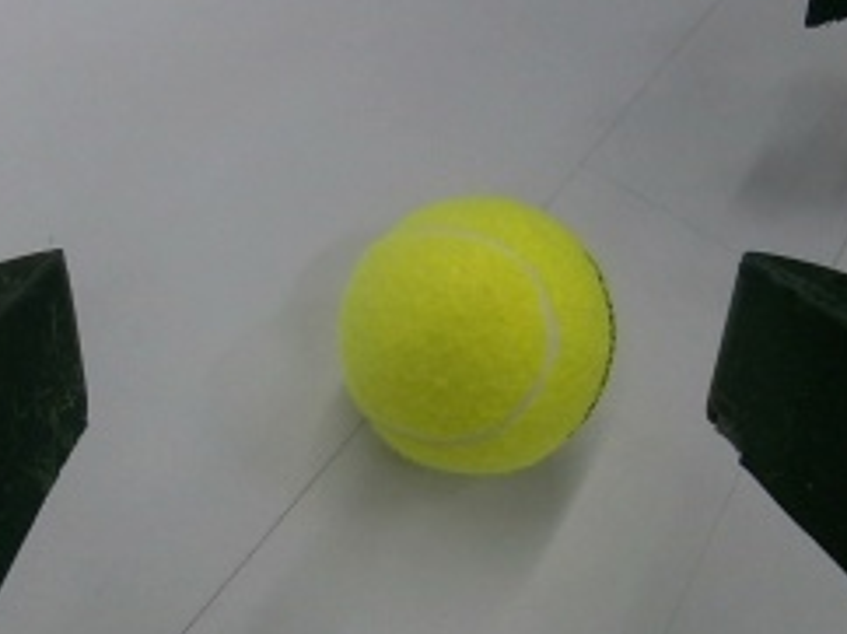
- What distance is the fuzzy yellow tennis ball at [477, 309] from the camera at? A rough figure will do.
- 6 in
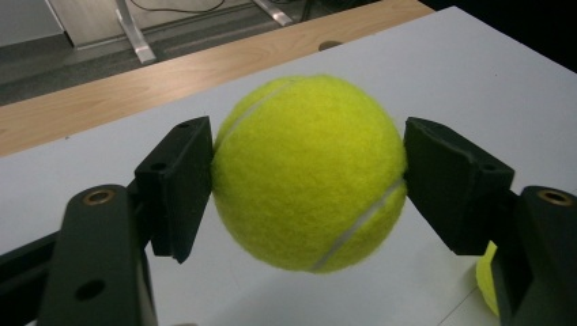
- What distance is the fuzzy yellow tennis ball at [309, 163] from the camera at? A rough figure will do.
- 3 in
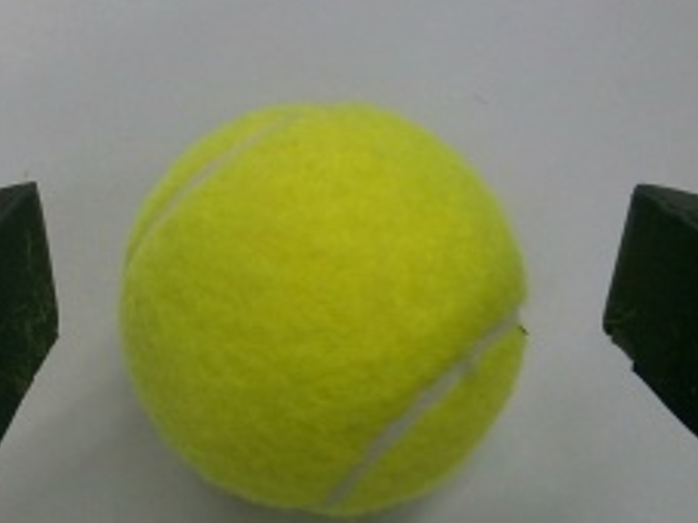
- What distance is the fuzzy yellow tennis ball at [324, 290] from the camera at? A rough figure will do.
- 3 in
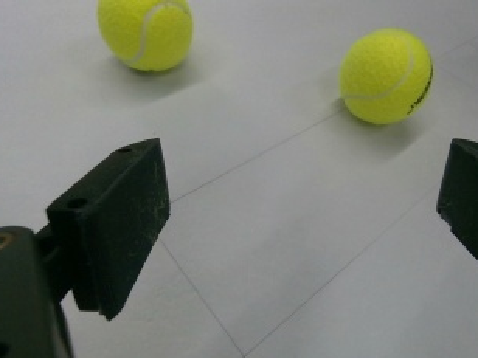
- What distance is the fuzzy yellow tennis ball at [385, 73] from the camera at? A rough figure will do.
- 9 in
